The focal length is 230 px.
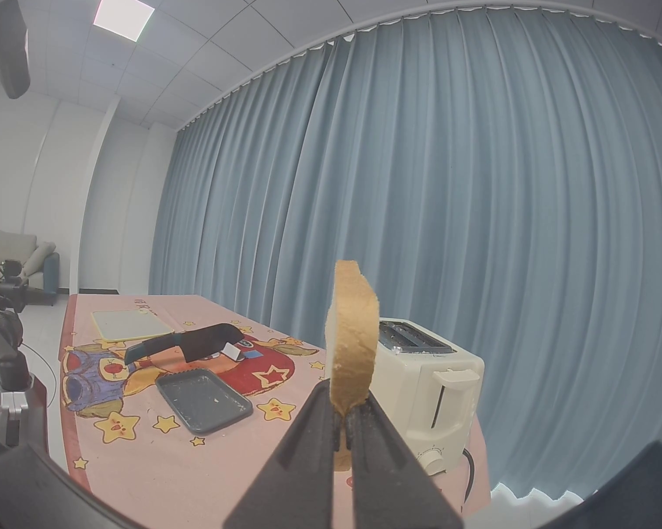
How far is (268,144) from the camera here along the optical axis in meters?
1.646

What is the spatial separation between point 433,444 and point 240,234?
181.4 centimetres

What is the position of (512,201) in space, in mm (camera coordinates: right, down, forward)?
(755, -271, 763)

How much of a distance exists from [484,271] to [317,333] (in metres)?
0.926

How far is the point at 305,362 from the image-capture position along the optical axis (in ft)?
1.714

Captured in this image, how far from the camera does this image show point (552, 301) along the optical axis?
2.114ft

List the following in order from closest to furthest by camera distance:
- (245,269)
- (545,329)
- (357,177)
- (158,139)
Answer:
(545,329) → (357,177) → (245,269) → (158,139)

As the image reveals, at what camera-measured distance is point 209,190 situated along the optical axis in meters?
2.113

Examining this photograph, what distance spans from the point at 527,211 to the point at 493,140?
1.204ft

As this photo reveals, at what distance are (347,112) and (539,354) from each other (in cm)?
163.3

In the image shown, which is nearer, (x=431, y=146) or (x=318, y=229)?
(x=431, y=146)

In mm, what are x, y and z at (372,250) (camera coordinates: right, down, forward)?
(199, -66, 1087)

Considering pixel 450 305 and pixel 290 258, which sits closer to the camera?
pixel 450 305

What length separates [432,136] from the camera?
3.113 feet

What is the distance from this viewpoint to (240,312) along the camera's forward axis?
1641 millimetres

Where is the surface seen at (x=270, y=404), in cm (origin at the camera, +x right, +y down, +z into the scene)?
(-10.3, 23.1, 33.5)

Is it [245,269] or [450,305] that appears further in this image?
[245,269]

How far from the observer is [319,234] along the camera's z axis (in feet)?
4.238

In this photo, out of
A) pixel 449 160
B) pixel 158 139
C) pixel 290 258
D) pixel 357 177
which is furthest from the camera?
pixel 158 139

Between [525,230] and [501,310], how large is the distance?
34.3cm

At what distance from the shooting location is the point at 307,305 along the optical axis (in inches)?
50.90

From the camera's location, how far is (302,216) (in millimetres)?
1365

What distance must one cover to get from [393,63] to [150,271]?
13.264ft
